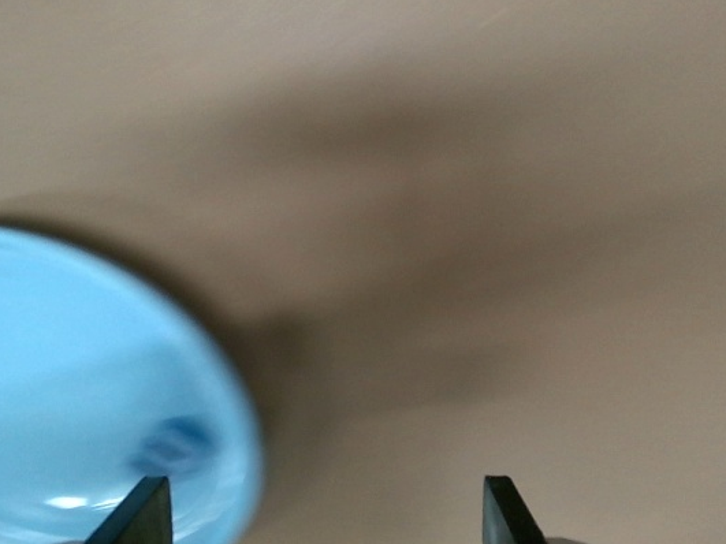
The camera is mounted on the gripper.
Looking through the camera, the blue letter at pixel x=179, y=438 is about 23.4 centimeters away.
Looking through the camera, the spot at pixel x=622, y=397 is about 24.1 centimeters away.
Looking through the camera, the spot at pixel x=239, y=18 is about 17.9 centimeters away.
Looking through the camera, the spot at pixel x=372, y=517 is about 26.7 centimeters away.
Looking through the camera, the spot at pixel x=717, y=443 is about 25.2 centimeters away.
